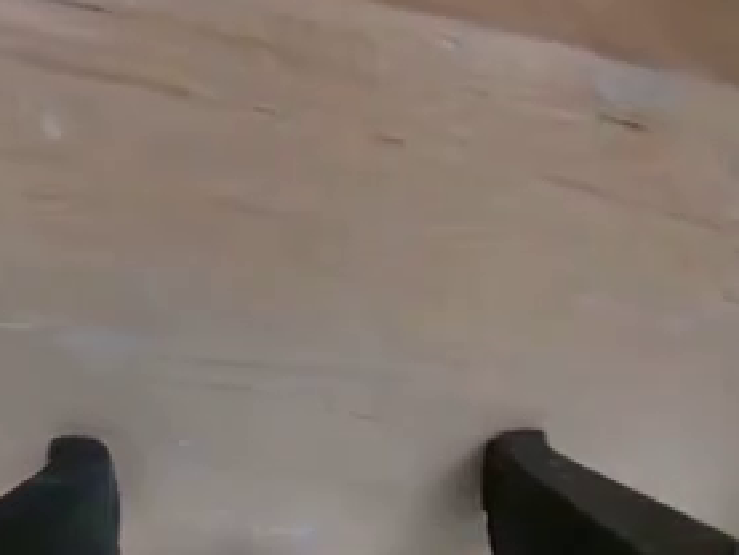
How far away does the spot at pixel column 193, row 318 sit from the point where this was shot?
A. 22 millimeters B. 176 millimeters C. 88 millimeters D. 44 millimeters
C
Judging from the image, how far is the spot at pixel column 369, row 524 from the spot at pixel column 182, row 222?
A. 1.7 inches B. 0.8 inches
A
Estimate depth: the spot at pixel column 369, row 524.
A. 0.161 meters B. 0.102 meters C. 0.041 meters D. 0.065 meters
B
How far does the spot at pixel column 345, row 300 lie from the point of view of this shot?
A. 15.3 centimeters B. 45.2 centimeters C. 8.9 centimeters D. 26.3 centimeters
C
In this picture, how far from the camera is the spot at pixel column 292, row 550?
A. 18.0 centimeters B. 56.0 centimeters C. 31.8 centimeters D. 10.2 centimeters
D
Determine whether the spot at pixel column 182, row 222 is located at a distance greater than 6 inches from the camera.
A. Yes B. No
B
